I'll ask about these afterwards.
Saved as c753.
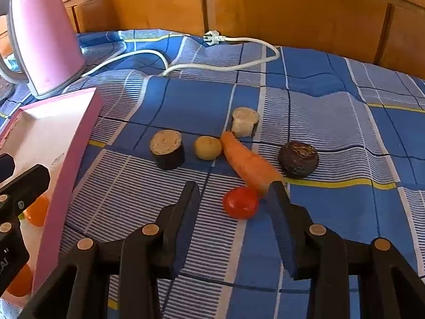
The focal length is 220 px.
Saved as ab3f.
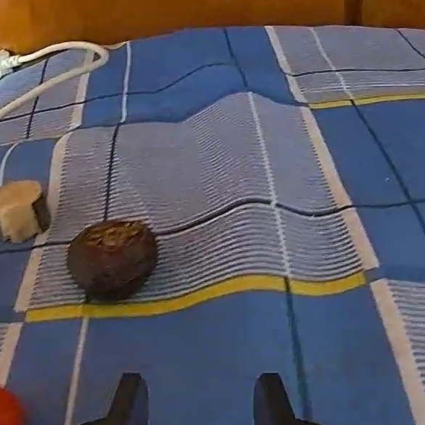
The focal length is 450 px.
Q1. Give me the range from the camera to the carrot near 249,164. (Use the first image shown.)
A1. Measured from the camera, the carrot near 249,164 is 0.204 meters away.

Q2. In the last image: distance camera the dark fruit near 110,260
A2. The camera's distance to the dark fruit near 110,260 comes out to 0.193 meters.

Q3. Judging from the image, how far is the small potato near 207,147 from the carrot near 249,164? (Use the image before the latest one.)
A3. Going straight from the small potato near 207,147 to the carrot near 249,164 covers 0.049 meters.

